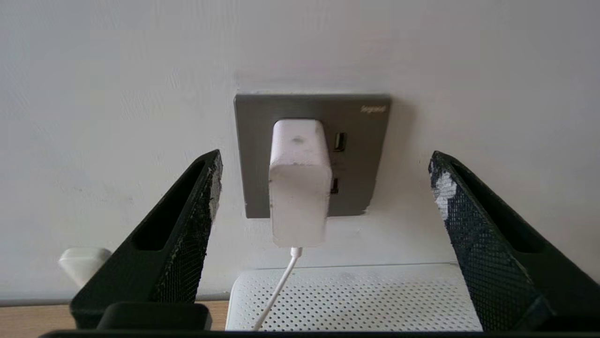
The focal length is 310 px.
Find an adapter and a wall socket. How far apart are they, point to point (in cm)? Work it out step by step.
Adapter: at (300, 188), depth: about 13.9 cm
Wall socket: at (370, 141), depth: about 17.9 cm
Difference in the image plane: about 4.8 cm
Depth difference = 17.9 - 13.9 = 4.0 cm
Distance = sqrt(difference in the image plane^2 + depth difference^2) = sqrt(4.8^2 + 4.0^2) = 6.2 cm
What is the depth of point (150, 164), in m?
0.196
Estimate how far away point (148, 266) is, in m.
0.071
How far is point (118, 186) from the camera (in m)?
0.206
